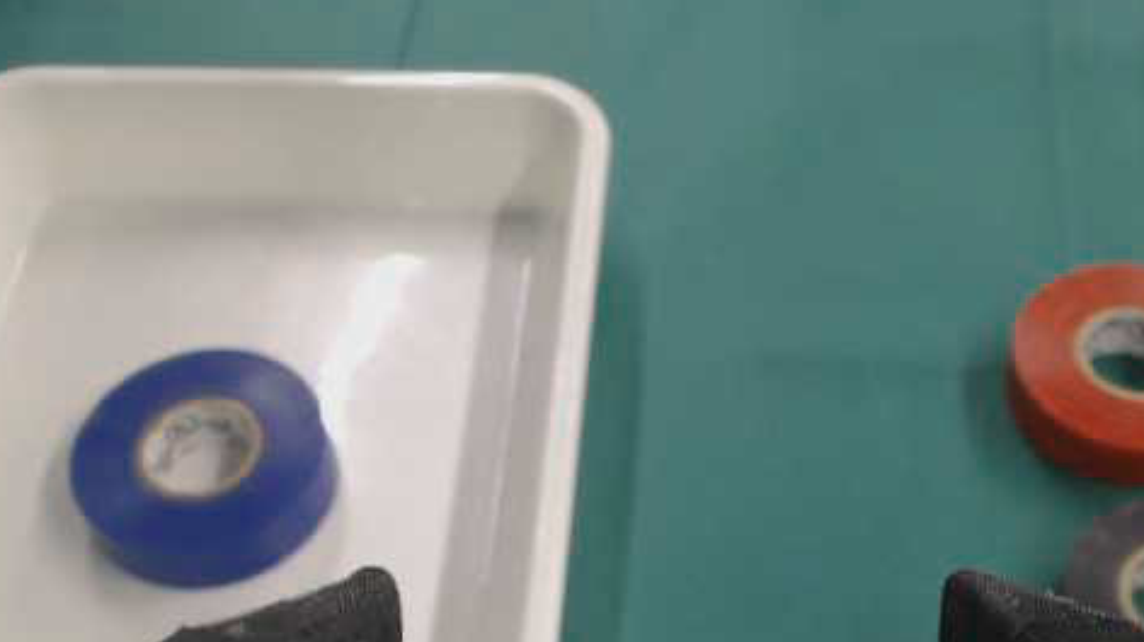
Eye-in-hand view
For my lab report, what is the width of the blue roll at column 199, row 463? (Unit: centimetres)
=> 7.2
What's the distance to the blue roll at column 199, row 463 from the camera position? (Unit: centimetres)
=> 47.0
